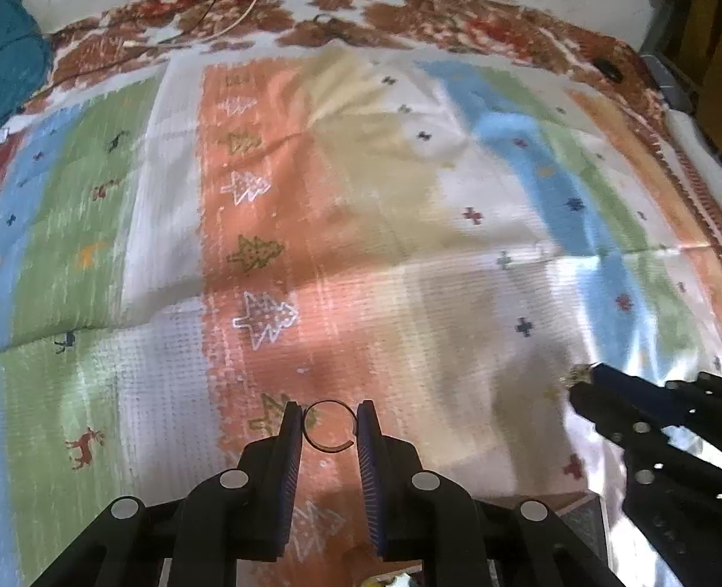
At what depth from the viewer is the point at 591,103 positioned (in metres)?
0.56

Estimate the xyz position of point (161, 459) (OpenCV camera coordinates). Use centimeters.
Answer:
(-11.9, 9.9, 17.3)

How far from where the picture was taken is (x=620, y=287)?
299mm

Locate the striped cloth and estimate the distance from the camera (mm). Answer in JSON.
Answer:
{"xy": [380, 205], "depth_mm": 296}

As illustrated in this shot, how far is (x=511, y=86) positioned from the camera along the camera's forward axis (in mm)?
490

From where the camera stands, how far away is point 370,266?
252mm

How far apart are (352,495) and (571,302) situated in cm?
23.8

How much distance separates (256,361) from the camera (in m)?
0.22

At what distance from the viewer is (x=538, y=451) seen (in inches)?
8.41

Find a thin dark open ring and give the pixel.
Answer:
[315,440]

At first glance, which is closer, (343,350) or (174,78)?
(343,350)

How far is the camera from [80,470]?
15.6cm

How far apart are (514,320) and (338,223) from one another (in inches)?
6.23

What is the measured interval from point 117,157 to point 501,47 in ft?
2.39

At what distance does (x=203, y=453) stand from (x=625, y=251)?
1.504 ft

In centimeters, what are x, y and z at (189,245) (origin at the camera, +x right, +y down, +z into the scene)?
(-13.2, -3.9, 25.4)

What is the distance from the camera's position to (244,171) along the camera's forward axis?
0.976ft

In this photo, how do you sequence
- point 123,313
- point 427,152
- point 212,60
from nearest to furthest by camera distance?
point 123,313, point 427,152, point 212,60

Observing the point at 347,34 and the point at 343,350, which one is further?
the point at 347,34
